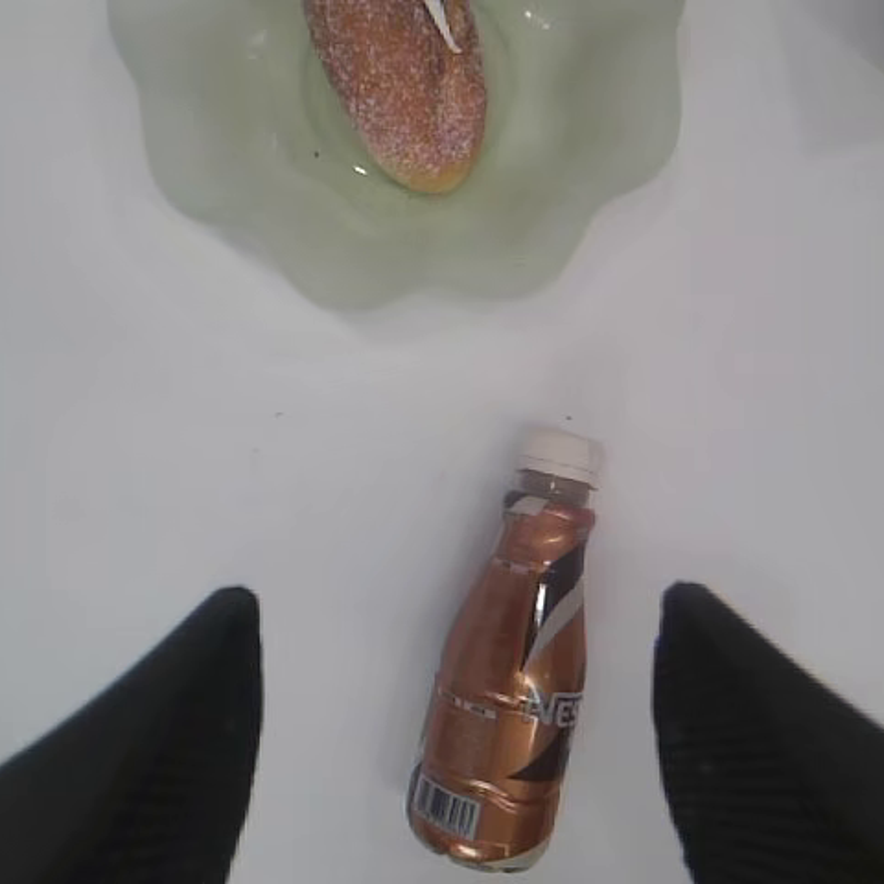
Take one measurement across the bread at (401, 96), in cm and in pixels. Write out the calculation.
Physical size: about 5.8 cm
Endpoints: (337, 96), (487, 96)
Apparent size = 487 - 337 = 150 px
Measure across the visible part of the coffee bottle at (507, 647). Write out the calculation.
Physical size: about 5.4 cm
Endpoints: (448, 634), (584, 664)
Apparent size = sqrt((584 - 448)^2 + (664 - 634)^2) = 139 px
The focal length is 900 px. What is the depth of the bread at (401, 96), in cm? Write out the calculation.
Distance = focal length * physical size / apparent size = 900 * 5.8 / 150 = 34.8 cm
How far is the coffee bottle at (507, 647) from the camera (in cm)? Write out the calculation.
Distance = focal length * physical size / apparent size = 900 * 5.4 / 139 = 35.0 cm
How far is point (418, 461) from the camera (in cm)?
39.3
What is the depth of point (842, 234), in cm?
39.5
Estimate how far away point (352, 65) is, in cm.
33.8
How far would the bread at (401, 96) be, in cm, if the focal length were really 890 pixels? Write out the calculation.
Distance = focal length * physical size / apparent size = 890 * 5.8 / 150 = 34.4 cm
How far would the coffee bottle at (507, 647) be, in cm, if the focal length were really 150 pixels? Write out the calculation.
Distance = focal length * physical size / apparent size = 150 * 5.4 / 139 = 5.8 cm
